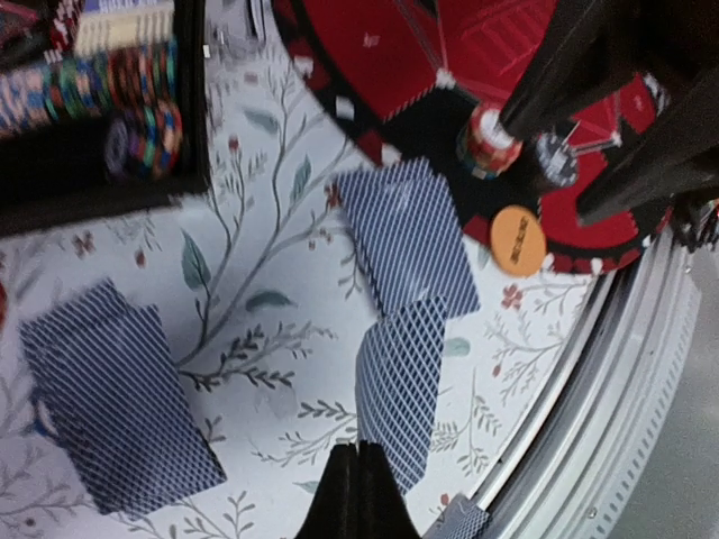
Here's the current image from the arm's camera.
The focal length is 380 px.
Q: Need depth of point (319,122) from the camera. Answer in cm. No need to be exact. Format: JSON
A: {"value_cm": 22}
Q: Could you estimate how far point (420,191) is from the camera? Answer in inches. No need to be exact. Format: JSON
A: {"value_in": 9}
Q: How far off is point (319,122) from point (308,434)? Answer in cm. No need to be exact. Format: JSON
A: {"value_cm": 18}
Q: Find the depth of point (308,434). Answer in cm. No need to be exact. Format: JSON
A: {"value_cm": 19}
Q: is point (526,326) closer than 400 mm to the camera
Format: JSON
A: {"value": true}
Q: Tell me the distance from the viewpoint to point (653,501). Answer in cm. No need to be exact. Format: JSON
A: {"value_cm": 25}
